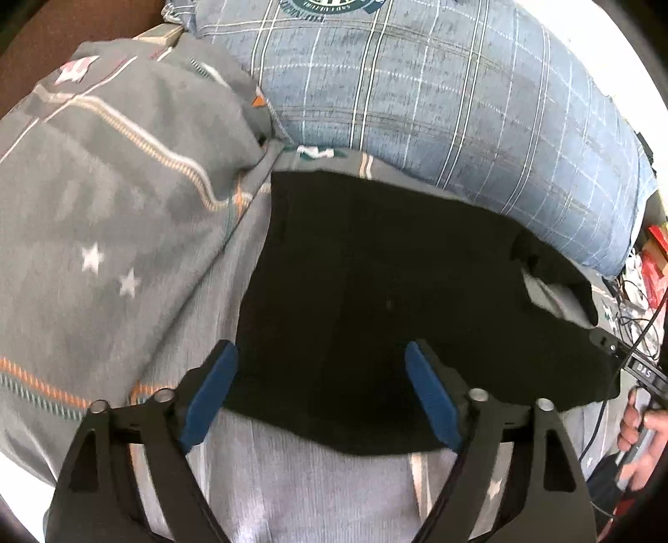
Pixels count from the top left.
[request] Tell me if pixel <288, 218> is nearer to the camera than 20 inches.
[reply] Yes.
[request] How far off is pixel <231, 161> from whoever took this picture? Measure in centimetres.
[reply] 24.5 centimetres.
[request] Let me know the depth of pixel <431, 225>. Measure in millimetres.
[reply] 242 millimetres.
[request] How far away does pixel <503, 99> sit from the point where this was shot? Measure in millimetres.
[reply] 265 millimetres.
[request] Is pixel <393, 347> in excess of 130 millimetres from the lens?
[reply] Yes.
